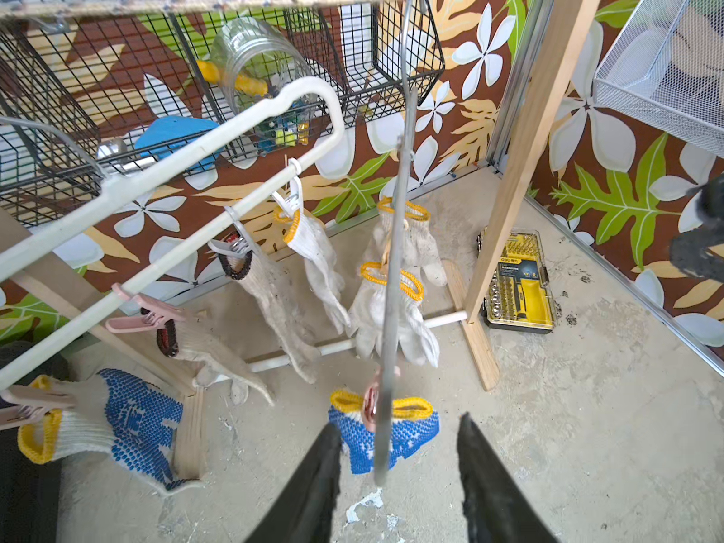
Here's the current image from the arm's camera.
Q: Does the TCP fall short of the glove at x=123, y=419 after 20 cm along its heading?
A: No
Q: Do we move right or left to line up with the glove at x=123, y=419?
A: Should be left.
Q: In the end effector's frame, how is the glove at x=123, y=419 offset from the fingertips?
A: It's 27.6 cm to the left, 17.4 cm down and 14.2 cm forward.
